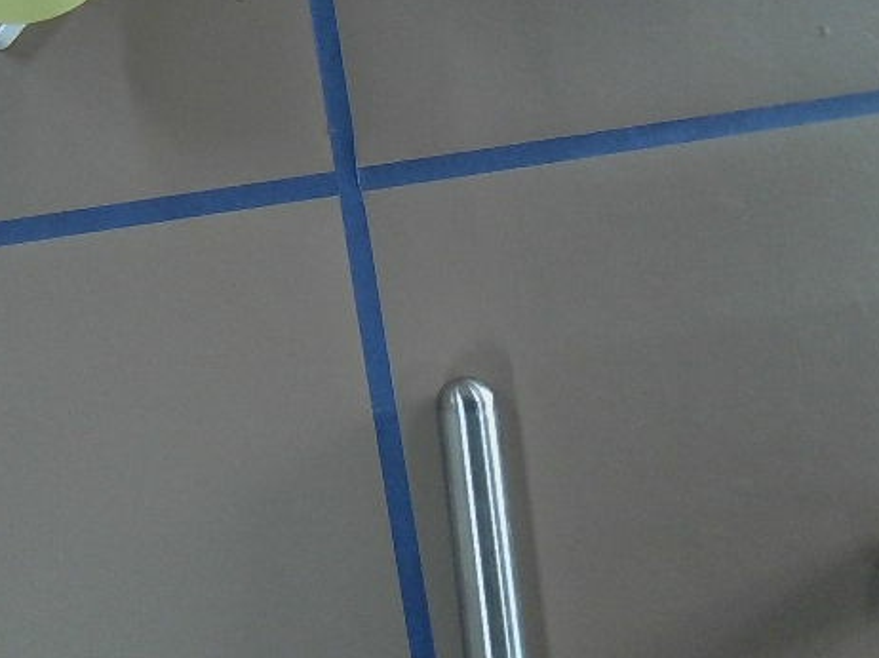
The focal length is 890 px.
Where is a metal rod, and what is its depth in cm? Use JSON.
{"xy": [484, 552], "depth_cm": 34.3}
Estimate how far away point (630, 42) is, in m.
0.36
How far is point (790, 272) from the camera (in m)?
0.36
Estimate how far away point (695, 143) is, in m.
0.36
